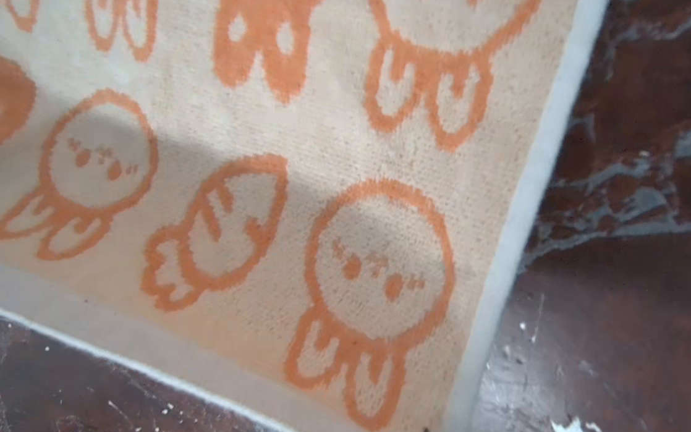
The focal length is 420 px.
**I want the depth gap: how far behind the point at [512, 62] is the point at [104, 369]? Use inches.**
~4.9 in.

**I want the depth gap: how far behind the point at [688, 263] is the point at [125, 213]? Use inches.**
~2.5 in.

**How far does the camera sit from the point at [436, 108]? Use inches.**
~4.7 in.

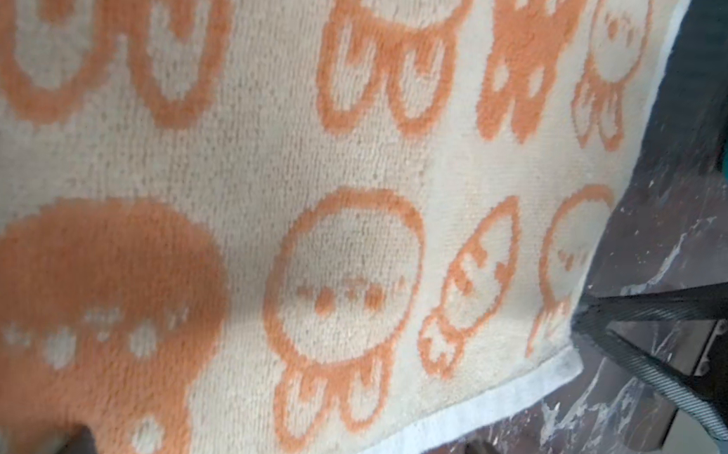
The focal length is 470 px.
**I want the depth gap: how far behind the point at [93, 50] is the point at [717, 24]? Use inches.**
~7.9 in.

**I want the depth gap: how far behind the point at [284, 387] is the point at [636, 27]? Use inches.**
~2.8 in.

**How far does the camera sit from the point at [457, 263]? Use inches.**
~6.2 in.

